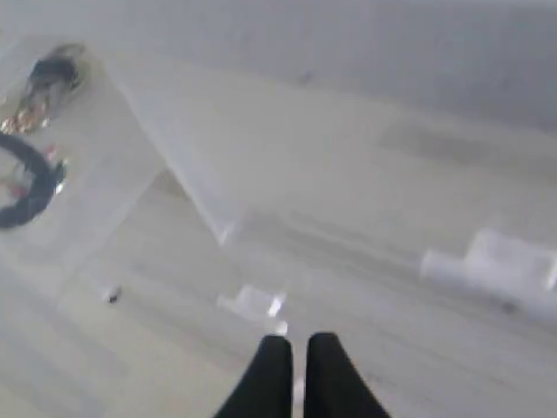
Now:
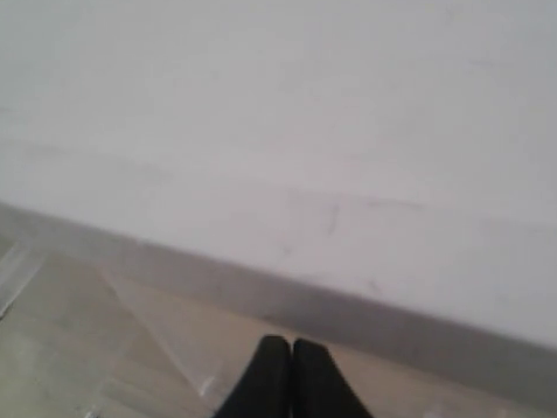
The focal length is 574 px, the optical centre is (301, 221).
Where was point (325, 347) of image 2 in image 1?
on the gripper
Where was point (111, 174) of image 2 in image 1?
out of view
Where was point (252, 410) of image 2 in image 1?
on the gripper
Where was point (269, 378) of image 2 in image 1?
on the gripper
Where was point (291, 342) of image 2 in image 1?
on the gripper
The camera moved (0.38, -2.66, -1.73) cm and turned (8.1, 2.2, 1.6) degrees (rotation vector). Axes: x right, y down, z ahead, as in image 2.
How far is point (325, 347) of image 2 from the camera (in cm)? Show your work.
In image 1: it moves with the camera, so can't triangulate
Estimated depth: about 10.9 cm
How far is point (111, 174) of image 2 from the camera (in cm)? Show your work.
In image 1: out of view, so can't triangulate
Estimated depth: about 13.3 cm
